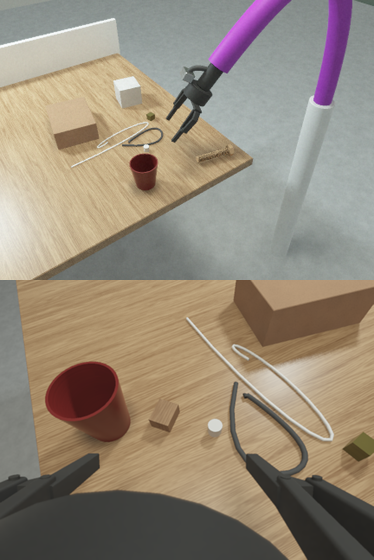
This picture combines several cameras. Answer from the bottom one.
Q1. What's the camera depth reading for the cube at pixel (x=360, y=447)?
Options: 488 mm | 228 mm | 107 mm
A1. 228 mm

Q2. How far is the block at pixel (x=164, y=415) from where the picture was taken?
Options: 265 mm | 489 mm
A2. 265 mm

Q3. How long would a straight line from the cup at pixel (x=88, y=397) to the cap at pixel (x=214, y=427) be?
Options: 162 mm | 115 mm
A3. 162 mm

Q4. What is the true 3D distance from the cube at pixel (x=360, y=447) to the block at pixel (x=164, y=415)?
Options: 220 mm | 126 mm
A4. 220 mm

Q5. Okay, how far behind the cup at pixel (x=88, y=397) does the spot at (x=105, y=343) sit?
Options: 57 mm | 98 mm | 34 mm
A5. 98 mm

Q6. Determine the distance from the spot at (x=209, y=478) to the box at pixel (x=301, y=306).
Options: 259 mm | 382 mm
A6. 259 mm

